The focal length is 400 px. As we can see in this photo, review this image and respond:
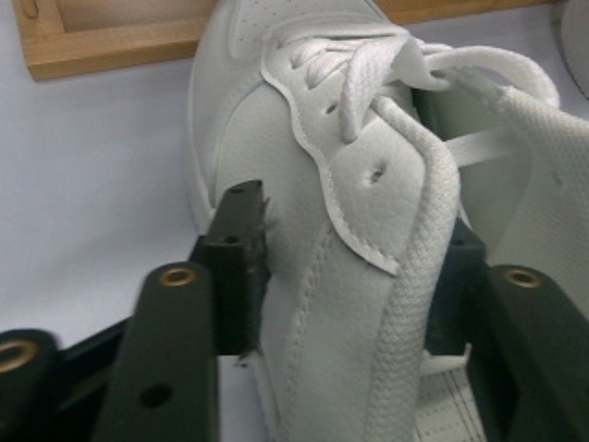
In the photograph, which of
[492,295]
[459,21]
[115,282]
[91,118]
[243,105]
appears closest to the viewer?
[492,295]

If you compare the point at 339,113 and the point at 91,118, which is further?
the point at 91,118

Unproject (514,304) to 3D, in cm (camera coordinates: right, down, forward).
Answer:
(3.6, 1.4, 6.5)

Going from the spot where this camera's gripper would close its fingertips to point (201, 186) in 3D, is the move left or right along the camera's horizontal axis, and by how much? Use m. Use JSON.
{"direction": "left", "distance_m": 0.038}

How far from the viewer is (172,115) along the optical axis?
0.201 metres

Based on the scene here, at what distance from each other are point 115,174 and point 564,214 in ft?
0.554

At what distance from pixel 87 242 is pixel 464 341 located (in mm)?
145

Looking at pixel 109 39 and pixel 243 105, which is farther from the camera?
pixel 109 39

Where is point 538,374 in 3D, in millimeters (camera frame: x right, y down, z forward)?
(32, 20, 52)

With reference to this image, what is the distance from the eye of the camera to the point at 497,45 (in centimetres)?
28.1

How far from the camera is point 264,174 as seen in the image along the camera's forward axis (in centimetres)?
10.4

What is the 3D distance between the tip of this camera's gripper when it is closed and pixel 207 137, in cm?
5.1

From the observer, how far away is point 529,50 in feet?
0.933

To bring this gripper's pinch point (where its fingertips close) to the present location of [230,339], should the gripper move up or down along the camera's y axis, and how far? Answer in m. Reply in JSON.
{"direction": "down", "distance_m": 0.029}

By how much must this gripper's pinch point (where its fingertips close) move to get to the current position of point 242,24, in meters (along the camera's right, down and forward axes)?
(-0.026, -0.068, 0.041)

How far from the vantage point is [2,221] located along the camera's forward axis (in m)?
0.160

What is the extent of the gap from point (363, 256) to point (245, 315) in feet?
0.088

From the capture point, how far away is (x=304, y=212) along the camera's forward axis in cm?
8.7

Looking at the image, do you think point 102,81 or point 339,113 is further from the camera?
point 102,81

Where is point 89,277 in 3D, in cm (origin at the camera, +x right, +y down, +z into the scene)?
(-7.9, 2.2, 15.5)

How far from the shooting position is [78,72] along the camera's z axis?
201 millimetres

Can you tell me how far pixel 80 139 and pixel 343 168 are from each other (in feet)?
0.502

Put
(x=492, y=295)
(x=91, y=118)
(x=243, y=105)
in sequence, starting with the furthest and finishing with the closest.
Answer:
(x=91, y=118)
(x=243, y=105)
(x=492, y=295)

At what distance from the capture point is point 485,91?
0.101 metres

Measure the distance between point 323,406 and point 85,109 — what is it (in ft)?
0.585

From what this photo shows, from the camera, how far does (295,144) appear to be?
94 millimetres

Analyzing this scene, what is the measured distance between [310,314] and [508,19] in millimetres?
324
